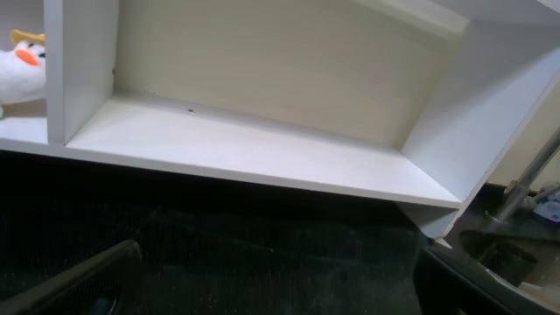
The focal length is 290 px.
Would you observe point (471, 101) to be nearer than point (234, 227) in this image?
No

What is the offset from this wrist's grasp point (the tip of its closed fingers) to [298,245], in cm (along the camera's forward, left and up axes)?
(28.0, -2.7, -8.2)

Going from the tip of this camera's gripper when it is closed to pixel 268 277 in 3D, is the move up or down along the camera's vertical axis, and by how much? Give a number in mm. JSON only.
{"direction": "down", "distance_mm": 100}

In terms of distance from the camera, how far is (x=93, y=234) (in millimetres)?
302

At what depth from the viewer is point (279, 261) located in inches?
13.55

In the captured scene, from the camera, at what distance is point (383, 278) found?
370 mm

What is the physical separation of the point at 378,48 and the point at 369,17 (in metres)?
0.06

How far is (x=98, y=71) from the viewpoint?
33.5 cm

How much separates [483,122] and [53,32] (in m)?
0.55

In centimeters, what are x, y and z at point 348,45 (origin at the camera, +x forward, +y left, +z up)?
(48.9, -12.0, 19.6)

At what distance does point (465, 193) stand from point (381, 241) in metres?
0.16

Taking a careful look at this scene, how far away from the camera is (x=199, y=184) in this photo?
0.44 meters

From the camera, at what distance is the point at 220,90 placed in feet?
1.56

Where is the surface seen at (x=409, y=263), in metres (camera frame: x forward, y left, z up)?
(0.412, -0.190, -0.150)

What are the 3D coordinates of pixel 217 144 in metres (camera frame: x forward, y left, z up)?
(0.364, 0.077, 0.020)

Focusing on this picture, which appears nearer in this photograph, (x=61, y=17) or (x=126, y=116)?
(x=61, y=17)

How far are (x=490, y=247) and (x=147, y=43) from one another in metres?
0.69

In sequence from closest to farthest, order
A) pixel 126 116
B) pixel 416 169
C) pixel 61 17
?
1. pixel 61 17
2. pixel 126 116
3. pixel 416 169

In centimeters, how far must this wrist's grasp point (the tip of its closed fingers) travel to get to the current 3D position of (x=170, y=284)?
22.4

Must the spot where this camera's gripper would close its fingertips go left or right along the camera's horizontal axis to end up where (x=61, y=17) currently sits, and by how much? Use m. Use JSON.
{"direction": "left", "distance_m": 0.169}

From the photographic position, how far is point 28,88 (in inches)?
10.37

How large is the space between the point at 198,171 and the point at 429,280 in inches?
10.11

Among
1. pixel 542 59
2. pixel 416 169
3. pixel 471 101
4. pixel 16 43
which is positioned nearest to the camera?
pixel 16 43

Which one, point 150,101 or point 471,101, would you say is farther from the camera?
point 471,101

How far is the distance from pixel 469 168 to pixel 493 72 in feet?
0.51

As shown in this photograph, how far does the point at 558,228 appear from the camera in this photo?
69.9 centimetres

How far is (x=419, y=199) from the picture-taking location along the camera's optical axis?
420 mm
